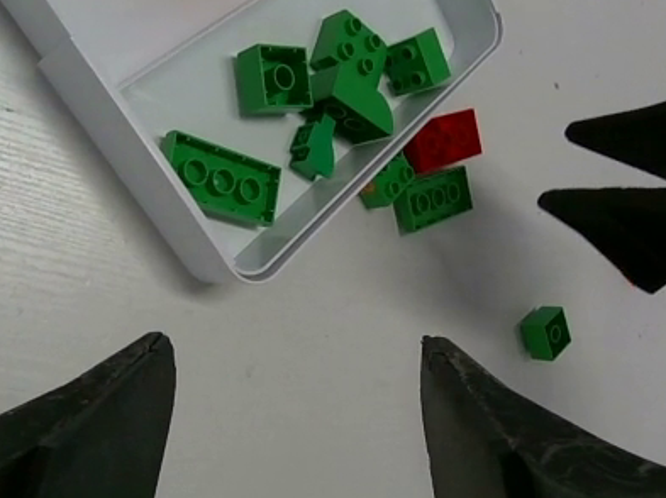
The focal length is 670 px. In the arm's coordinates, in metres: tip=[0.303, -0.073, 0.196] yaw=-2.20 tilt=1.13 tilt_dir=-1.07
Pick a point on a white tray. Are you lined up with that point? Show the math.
White tray: pixel (138, 41)
Going straight down, the gripper lands at: (26, 337)
Error right in the image ≈ 0.043 m
Error up in the image ≈ 0.139 m
Image right, in the arm's axes = (cos(yaw), sin(yaw)) = (cos(-2.20), sin(-2.20)) = (-0.589, -0.808)
Image up, in the arm's axes = (-sin(yaw), cos(yaw)) = (0.808, -0.589)
Move = error right × image right + error up × image up = 0.043 × (-0.589, -0.808) + 0.139 × (0.808, -0.589) = (0.087, -0.117) m
Target = tip + move = (0.303, -0.073) + (0.087, -0.117) = (0.390, -0.190) m
Distance to move = √(0.087² + (-0.117)²) = 0.146 m
Lined up (within 0.02 m)? 0.146 ≥ 0.02, so no
